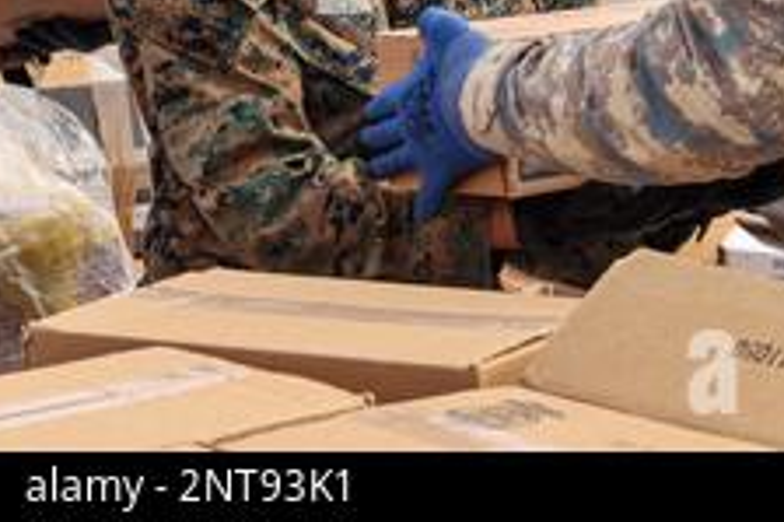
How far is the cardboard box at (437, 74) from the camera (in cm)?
238.5
